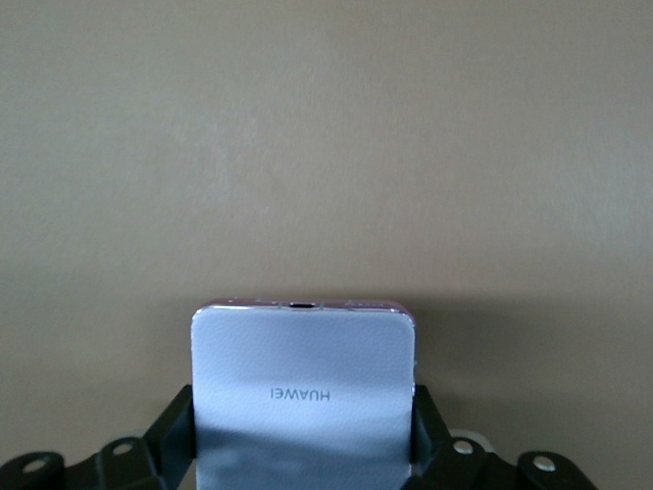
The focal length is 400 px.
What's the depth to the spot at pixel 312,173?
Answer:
16.7 centimetres.
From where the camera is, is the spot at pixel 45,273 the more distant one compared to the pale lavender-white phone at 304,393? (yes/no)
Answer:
Yes.
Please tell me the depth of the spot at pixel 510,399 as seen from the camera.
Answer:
17.2 centimetres.
